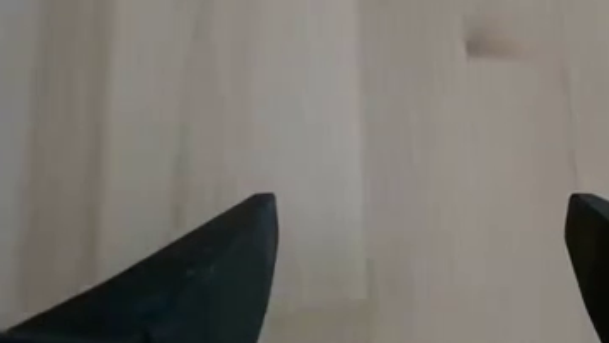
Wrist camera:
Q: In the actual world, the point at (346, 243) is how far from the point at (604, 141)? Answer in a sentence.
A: Measured in 3D, the distance from the point at (346, 243) to the point at (604, 141) is 122 mm.
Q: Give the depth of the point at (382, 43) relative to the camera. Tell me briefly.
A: The point at (382, 43) is at a depth of 218 mm.
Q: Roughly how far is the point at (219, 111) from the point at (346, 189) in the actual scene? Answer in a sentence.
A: The direct distance between the point at (219, 111) and the point at (346, 189) works out to 55 mm.
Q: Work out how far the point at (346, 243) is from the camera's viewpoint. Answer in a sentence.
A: Measured from the camera, the point at (346, 243) is 207 mm away.
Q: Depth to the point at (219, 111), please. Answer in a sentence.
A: The point at (219, 111) appears at a camera distance of 207 mm.
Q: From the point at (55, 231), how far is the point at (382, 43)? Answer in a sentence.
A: The point at (55, 231) and the point at (382, 43) are 135 mm apart.
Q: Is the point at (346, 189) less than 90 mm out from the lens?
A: no
